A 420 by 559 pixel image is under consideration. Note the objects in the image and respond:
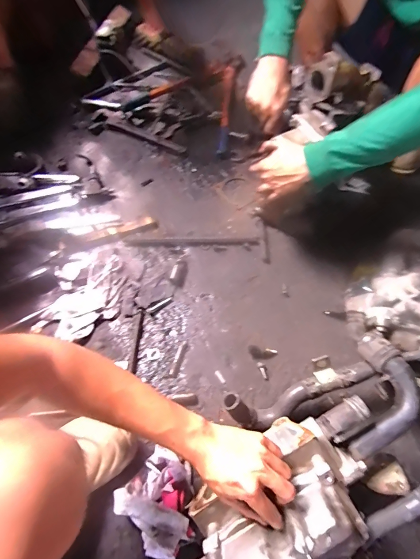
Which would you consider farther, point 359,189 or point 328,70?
point 359,189

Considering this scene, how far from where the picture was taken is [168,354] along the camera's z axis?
668mm

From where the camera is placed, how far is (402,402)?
502mm

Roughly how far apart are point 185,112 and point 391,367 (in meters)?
0.971

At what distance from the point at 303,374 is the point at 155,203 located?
0.576 m

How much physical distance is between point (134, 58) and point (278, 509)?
1.485 metres

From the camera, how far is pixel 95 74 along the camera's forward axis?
1.158m

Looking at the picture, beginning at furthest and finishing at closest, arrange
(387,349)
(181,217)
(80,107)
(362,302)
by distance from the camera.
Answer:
(80,107) → (181,217) → (362,302) → (387,349)

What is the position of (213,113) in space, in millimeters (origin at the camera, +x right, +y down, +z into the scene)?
(13, -552, 1071)

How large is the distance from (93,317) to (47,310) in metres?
0.095

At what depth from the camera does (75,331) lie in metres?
0.677

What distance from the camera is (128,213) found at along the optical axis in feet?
2.802

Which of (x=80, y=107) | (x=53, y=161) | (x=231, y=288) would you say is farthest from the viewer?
(x=80, y=107)

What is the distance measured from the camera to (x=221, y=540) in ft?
1.363

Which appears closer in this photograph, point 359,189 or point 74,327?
point 74,327

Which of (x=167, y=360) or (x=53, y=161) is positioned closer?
(x=167, y=360)

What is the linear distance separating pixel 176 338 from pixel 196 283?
142 mm

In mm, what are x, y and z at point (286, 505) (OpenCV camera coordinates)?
(95, 283, 397)

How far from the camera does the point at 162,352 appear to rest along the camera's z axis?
670 mm

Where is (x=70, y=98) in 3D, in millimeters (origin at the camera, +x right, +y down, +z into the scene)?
(-479, -625, 1132)

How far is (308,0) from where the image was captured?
77.0cm

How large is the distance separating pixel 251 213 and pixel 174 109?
496 millimetres

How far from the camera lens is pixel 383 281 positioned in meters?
0.682
